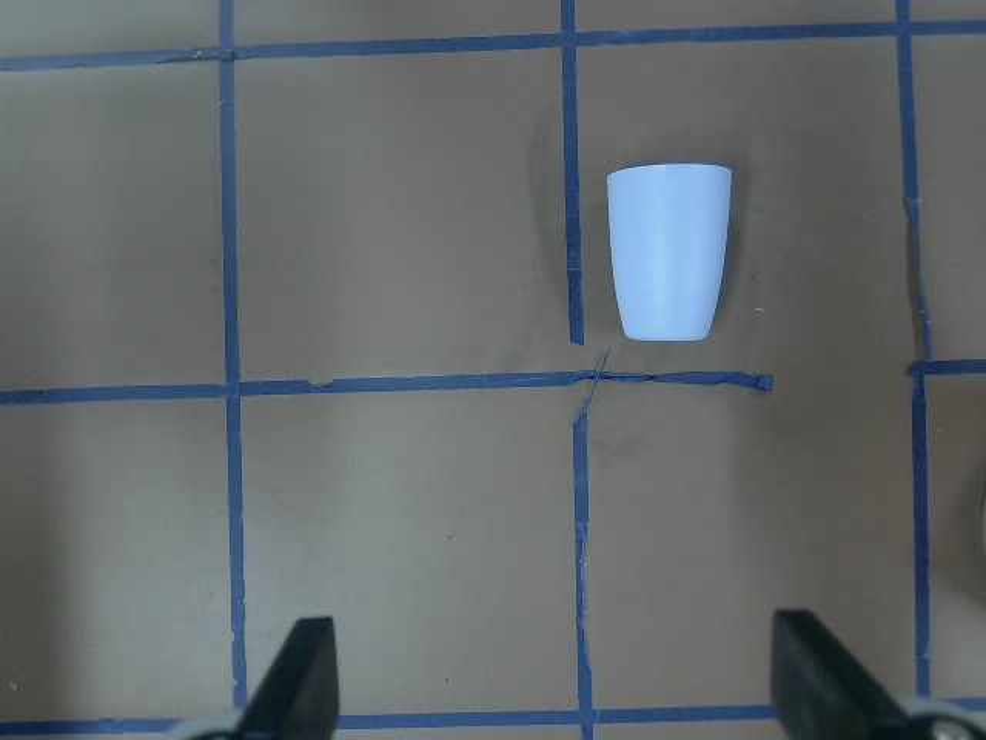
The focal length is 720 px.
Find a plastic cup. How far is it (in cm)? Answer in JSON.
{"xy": [669, 208], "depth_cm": 43.7}
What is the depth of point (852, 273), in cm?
50.4
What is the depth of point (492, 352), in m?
0.507
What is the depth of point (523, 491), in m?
0.506
